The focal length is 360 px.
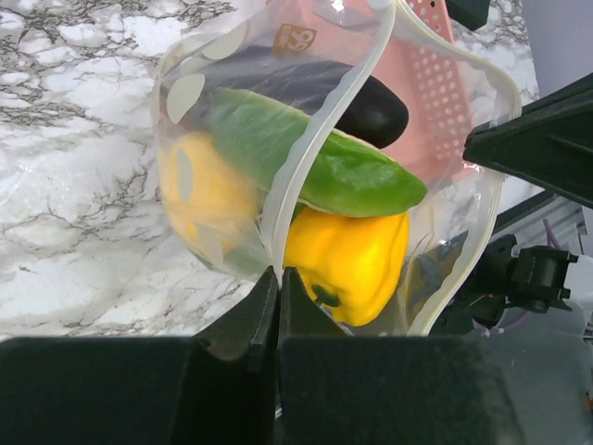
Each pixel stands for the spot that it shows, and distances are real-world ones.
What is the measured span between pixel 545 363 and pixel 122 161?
2.622 ft

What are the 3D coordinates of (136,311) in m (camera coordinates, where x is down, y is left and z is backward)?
(0.089, 0.170, -0.378)

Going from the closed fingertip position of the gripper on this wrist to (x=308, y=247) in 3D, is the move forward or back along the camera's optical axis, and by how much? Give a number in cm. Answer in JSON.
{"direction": "forward", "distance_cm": 5.7}

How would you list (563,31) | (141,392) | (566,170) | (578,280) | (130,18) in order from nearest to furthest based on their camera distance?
(141,392) → (566,170) → (130,18) → (578,280) → (563,31)

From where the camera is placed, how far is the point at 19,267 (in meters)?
0.333

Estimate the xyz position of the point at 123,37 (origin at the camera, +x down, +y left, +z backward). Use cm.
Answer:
(-19.5, 18.1, -36.9)

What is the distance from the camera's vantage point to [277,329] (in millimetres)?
90

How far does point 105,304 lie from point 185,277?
0.083 m

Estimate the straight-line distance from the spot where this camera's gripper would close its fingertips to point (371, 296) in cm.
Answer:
7.6

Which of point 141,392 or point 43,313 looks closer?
point 141,392

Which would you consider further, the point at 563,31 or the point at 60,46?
the point at 563,31

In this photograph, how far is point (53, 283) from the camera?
1.131ft

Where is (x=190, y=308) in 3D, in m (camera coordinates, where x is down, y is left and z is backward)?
(0.090, 0.121, -0.402)

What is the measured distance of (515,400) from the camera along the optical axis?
65.2 cm

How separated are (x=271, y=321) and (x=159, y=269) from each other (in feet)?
1.084

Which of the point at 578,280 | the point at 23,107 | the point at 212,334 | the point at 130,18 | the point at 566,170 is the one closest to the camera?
the point at 212,334

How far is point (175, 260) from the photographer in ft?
1.294

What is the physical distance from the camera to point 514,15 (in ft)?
2.125

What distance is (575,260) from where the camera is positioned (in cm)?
45.8

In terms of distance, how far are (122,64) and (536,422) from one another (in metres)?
0.883

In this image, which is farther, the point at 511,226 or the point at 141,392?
the point at 511,226

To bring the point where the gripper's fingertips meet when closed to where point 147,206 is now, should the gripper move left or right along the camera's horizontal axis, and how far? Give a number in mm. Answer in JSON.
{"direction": "left", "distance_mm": 153}

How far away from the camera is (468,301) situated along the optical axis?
590 mm

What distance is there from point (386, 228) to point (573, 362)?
0.783 metres

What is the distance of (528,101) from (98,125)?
711 mm

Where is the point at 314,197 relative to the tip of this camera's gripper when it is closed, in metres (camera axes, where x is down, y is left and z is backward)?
(-0.034, -0.014, -0.033)

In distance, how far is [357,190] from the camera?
0.179 meters
